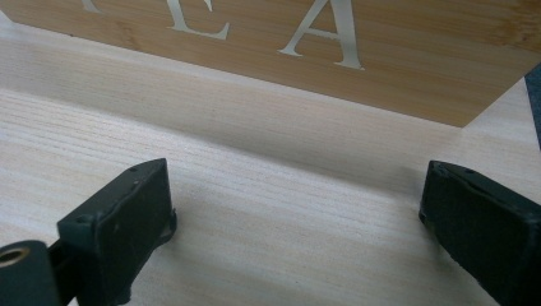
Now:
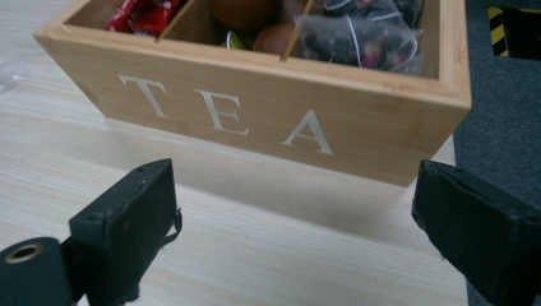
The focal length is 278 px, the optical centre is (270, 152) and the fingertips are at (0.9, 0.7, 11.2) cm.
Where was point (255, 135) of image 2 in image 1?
[238, 39]
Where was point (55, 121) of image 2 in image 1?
out of view
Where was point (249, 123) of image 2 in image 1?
[230, 12]
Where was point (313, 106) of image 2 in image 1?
out of view
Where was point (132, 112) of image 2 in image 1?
[48, 6]
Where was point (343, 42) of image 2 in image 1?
out of view
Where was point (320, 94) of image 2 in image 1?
out of view
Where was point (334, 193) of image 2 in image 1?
[357, 132]
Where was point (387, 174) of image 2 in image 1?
[439, 104]
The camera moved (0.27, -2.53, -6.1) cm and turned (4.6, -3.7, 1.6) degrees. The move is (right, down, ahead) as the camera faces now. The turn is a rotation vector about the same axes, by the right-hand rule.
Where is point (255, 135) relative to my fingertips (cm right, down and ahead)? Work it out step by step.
In image 1: (238, 39)
Lens distortion: small
With the camera's turn undone = (238, 39) rotated by (-4.6, 3.7, -1.6) degrees = (254, 65)
Parallax in y = 65 − 135 = -70 px
Pixels from centre = 65 − 152 = -87 px
Depth = (focal length × move down − pixels from centre × move ahead) / parallax = (278 × (-2.53) − (-87) × (-6.1)) / (-70) = (-703.34 − 530.7) / (-70) = -1234.04 / (-70) = 17.6 cm
Right of the camera = (x − centre x) × depth / focal length = (255 − 270) × 17.6 / 278 = -0.9 cm
Down from the camera = (y − centre y) × depth / focal length = (135 − 152) × 17.6 / 278 = -1.1 cm
From the fingertips = (right, down, depth) − fingertips = (-0.9, -1.1, 17.6) − (0.9, 0.7, 11.2) = (-1.8, -1.8, 6.4) cm
Between the fingers? no
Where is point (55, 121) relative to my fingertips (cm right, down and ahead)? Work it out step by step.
In image 1: out of view, so can't triangulate
Estimated depth ≈ 22.4 cm
Right of the camera ≈ -17.5 cm
Down from the camera ≈ -2.5 cm
From the fingertips = (right, down, depth) − fingertips = (-17.5, -2.5, 22.4) − (0.9, 0.7, 11.2) = (-18.4, -3.2, 11.2) cm
Between the fingers? no
